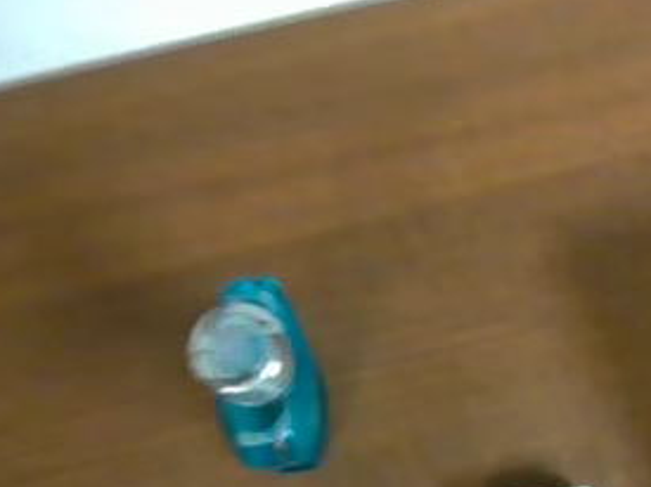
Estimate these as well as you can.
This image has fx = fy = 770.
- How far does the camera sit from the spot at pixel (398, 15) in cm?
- 50.3 cm
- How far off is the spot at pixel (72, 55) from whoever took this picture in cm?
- 50.3 cm
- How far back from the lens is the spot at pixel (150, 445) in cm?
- 42.7 cm
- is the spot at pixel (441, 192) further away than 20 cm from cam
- yes
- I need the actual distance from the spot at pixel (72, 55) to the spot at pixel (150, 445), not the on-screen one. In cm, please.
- 25.3 cm
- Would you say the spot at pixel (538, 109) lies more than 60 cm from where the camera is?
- no
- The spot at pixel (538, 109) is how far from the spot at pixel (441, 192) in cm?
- 8.3 cm
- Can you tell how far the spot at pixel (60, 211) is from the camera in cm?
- 47.7 cm
